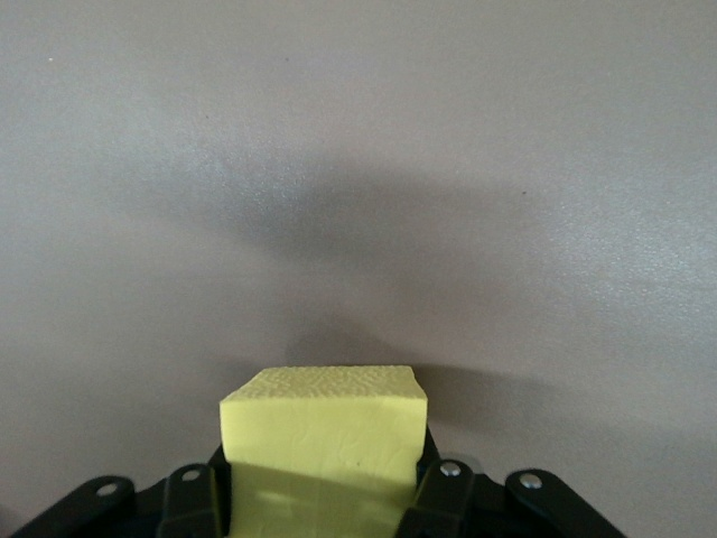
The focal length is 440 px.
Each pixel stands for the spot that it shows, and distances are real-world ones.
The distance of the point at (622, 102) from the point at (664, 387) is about 11 cm.
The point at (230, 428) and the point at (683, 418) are 17 cm apart.
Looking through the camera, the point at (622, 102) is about 16 cm away.
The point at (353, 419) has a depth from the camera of 12 cm.
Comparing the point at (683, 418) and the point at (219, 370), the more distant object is the point at (219, 370).
